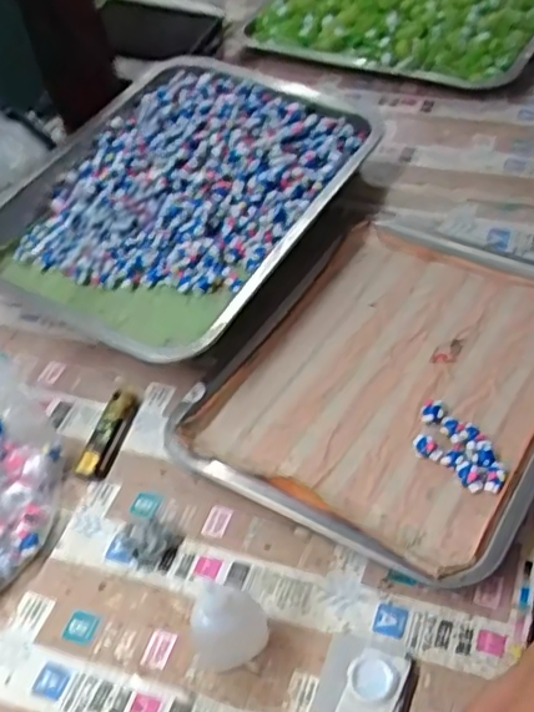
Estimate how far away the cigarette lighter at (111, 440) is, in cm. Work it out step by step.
Opposite edges: (130, 391), (86, 480)
Real size ≈ 7.7 cm
Size in the image = sqrt((130 - 86)^2 + (480 - 391)^2) = 99 px
Focal length ≈ 710 px
Distance = focal length * real size / size in the image = 710 * 7.7 / 99 = 55.2 cm
